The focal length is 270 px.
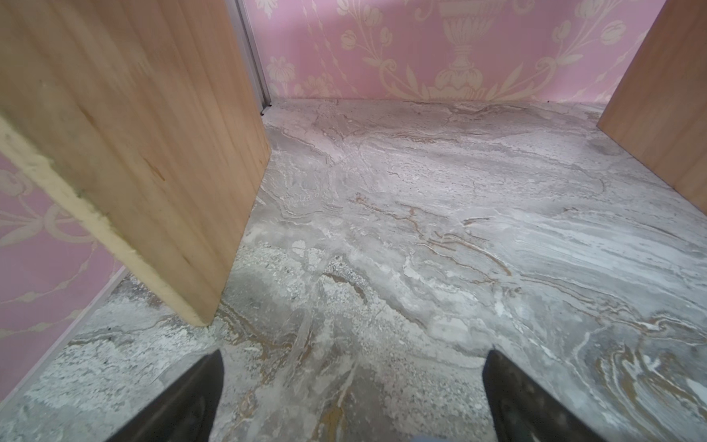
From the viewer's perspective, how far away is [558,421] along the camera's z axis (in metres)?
0.065

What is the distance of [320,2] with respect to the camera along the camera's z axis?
13.89 inches

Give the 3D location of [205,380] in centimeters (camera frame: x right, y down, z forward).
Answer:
(-4.8, 4.8, 8.8)

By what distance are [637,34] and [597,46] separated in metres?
0.037

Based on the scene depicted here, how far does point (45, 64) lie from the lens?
0.091 m

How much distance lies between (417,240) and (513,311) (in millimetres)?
77

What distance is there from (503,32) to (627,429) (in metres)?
0.379

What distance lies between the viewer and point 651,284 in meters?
0.178

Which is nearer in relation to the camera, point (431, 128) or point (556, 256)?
point (556, 256)

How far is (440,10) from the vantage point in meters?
0.331

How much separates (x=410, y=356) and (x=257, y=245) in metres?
0.144

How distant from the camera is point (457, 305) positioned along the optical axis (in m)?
0.179

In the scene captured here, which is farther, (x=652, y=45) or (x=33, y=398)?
(x=652, y=45)

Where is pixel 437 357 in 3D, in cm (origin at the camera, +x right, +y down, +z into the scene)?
(4.9, 7.5, 16.0)

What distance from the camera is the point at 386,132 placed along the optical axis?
328 millimetres

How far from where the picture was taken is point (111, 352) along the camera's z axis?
0.581 ft

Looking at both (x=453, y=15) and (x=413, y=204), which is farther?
(x=453, y=15)

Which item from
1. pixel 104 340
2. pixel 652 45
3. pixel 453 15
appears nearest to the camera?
pixel 104 340

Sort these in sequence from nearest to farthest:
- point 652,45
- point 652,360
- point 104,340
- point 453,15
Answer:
point 652,360 < point 104,340 < point 652,45 < point 453,15

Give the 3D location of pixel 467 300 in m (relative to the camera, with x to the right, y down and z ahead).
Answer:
(0.076, 0.049, 0.182)

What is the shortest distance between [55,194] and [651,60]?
419 mm

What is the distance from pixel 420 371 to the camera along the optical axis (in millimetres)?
156

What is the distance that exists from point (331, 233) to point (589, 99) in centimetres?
40.2
